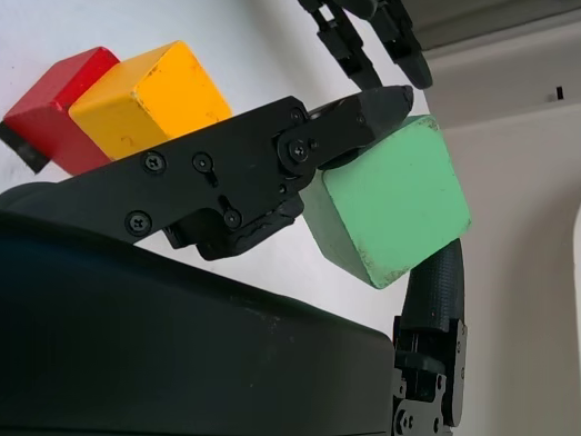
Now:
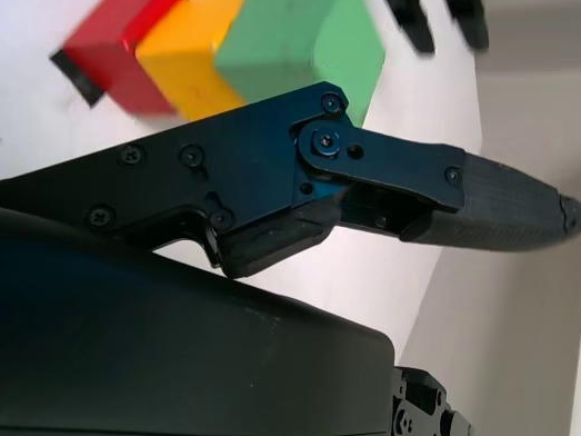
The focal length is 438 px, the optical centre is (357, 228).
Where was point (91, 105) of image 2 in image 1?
[36, 171]
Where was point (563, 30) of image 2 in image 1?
[513, 80]
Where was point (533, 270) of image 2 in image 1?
[524, 304]
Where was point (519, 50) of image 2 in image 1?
[475, 103]
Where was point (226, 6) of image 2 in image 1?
[150, 60]
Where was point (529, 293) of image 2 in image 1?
[523, 327]
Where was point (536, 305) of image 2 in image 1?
[532, 338]
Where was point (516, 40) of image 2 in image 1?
[471, 94]
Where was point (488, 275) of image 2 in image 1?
[479, 315]
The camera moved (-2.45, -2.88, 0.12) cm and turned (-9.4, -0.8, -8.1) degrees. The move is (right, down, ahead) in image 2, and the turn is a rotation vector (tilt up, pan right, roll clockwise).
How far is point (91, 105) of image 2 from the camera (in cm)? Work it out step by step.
In image 1: (36, 171)
Lens distortion: small
Corrected for the turn = (36, 171) rotated by (9.4, 0.8, 8.1) degrees = (48, 50)
Shift in y = 50 − 105 = -55 px
Pixels from centre = 50 − 228 = -178 px
Depth = (focal length × move down − pixels from centre × move ahead) / shift = (438 × (-2.88) − (-178) × 0.12) / (-55) = (-1261.44 − (-21.36)) / (-55) = -1240.08 / (-55) = 22.5 cm
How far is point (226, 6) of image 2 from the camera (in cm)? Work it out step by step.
In image 1: (150, 60)
Lens distortion: small
Corrected for the turn = (150, 60) rotated by (9.4, 0.8, 8.1) degrees = (173, -58)
Shift in y = -58 − 6 = -64 px
Pixels from centre = -58 − 228 = -286 px
Depth = (focal length × move down − pixels from centre × move ahead) / shift = (438 × (-2.88) − (-286) × 0.12) / (-64) = (-1261.44 − (-34.32)) / (-64) = -1227.12 / (-64) = 19.2 cm
